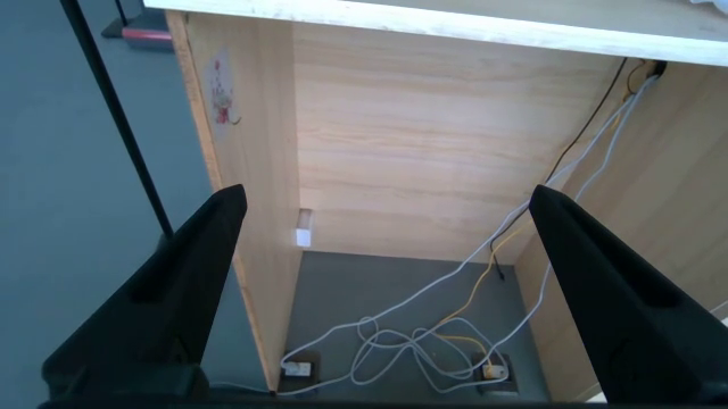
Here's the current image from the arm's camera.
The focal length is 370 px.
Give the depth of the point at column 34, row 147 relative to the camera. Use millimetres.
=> Roughly 1345 mm from the viewpoint.
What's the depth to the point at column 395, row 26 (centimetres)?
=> 28.0 cm, roughly.
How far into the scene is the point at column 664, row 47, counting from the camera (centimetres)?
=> Maybe 28.3 cm.
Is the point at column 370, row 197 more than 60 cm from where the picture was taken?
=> yes
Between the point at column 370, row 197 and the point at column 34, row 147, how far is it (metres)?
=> Best guess: 1.227 m.
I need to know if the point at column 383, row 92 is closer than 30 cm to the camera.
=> no
